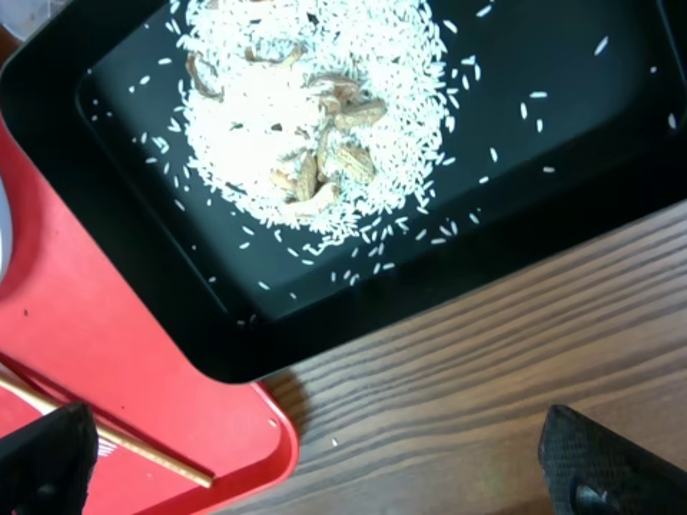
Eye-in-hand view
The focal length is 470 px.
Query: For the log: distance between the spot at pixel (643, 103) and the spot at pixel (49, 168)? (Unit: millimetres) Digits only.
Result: 268
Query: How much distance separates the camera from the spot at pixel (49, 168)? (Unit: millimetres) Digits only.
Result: 210
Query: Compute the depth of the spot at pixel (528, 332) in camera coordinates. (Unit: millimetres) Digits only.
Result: 258
